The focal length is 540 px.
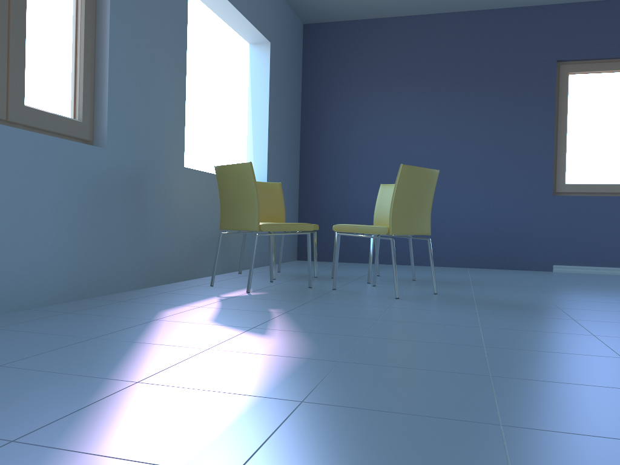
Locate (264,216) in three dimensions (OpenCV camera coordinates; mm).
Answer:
(-337, -120, 4015)

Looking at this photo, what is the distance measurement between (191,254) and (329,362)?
218 centimetres

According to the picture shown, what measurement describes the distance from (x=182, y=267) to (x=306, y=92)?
297 centimetres

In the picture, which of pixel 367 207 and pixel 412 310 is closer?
pixel 412 310

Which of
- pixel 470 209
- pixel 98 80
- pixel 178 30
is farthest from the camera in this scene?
pixel 470 209

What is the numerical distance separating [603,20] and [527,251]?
2.22 meters

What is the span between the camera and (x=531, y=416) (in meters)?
1.06

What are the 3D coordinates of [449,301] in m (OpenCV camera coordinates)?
(0.71, 0.35, 2.73)

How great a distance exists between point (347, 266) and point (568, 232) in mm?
2067

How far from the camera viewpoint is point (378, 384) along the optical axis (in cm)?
125

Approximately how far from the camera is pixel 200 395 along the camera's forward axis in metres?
1.14

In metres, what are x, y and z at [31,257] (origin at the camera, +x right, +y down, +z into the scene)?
(-1.12, 0.10, 2.16)

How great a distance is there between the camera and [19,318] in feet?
6.45

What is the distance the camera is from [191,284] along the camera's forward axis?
3209 millimetres

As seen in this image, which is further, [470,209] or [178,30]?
[470,209]

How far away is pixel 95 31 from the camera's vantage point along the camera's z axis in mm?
2612

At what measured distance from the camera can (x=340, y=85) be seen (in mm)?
5566

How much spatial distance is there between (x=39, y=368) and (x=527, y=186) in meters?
4.71

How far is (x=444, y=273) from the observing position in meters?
4.52

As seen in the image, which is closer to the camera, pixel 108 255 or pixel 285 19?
pixel 108 255

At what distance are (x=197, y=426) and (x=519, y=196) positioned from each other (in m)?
4.74

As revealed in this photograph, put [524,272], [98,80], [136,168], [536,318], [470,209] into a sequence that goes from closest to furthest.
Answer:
1. [536,318]
2. [98,80]
3. [136,168]
4. [524,272]
5. [470,209]

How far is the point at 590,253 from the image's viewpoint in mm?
4939
